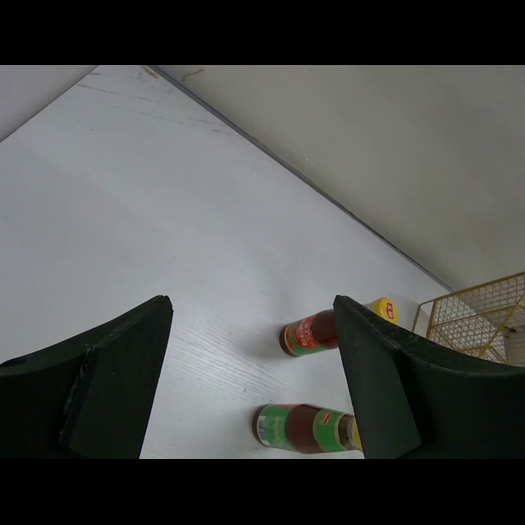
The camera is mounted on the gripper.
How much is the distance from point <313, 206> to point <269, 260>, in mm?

178 millimeters

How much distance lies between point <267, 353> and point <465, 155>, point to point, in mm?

474 millimeters

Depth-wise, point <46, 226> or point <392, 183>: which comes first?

point <46, 226>

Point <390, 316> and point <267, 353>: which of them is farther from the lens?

point <267, 353>

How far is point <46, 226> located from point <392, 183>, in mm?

584 millimeters

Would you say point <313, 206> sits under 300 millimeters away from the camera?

no

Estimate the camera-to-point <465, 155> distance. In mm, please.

549 millimeters

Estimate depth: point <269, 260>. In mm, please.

533 millimeters

